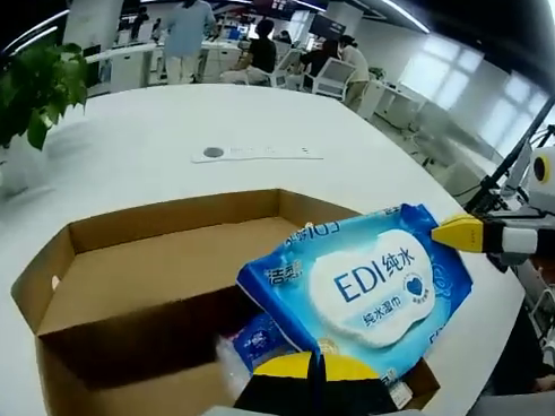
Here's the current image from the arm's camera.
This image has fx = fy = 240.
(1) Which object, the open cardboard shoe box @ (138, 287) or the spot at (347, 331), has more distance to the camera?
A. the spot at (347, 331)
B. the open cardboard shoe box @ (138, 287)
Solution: B
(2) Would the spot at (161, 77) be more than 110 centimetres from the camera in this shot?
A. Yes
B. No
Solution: A
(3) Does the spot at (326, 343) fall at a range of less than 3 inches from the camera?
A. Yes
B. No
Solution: B
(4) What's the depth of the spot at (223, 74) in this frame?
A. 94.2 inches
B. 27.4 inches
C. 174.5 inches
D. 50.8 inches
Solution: A
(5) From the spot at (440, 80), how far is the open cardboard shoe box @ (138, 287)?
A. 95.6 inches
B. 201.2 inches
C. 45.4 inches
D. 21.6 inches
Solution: B
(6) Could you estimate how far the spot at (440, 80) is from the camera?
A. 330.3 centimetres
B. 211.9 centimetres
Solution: A
